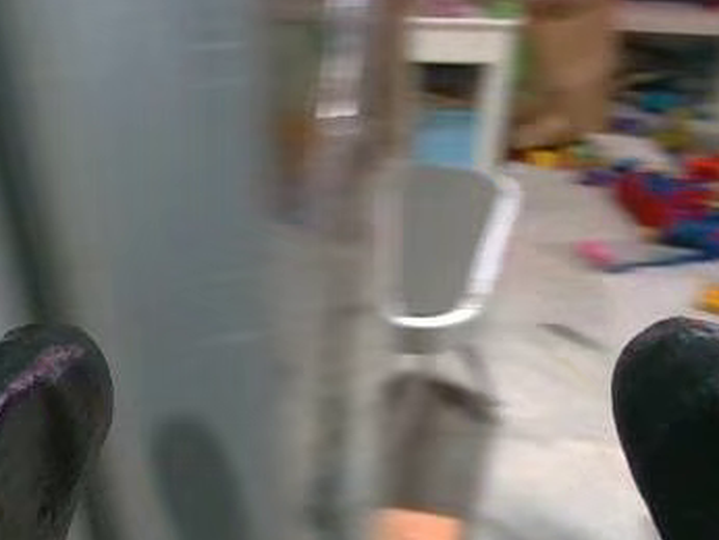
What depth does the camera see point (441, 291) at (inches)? 35.1 inches.
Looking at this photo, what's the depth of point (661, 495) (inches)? 3.6 inches.
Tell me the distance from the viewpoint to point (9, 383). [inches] 2.9 inches.
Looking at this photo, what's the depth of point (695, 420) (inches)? 3.3 inches.
